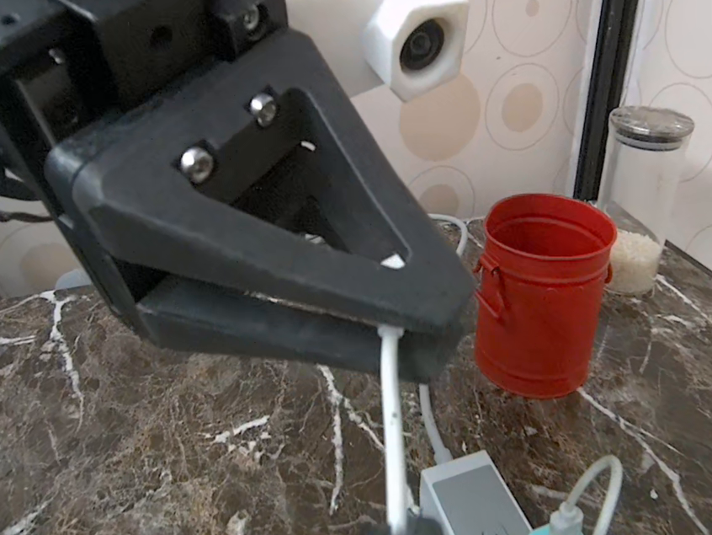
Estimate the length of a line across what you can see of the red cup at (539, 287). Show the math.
Real size ~ 14.6 cm
Edges: (516, 393), (559, 196)
Size in pixels = sqrt((559 - 516)**2 + (393 - 196)**2) = 202 px
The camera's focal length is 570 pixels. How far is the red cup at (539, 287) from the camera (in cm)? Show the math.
Distance = focal length * real size / size in pixels = 570 * 14.6 / 202 = 41.2 cm
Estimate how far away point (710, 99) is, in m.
0.598
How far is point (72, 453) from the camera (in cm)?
38.0
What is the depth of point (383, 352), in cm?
12.7
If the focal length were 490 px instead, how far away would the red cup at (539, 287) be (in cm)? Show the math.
Distance = focal length * real size / size in pixels = 490 * 14.6 / 202 = 35.4 cm
